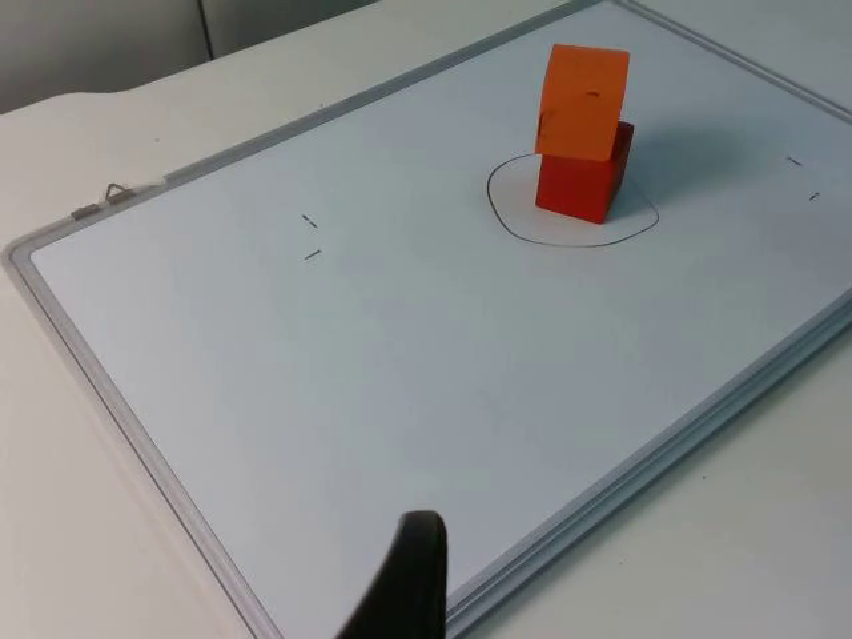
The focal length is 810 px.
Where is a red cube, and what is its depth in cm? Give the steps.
Location: (575, 187)
Edges: (542, 157), (622, 175)
Apparent span = √((622 − 542)² + (175 − 157)²) = 82 px
Real span ≈ 5.9 cm
Depth = focal length × real span / apparent span = 810 × 5.9 / 82 = 58.3 cm
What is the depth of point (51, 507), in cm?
43.8
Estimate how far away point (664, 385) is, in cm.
48.1
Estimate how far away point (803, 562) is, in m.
0.412
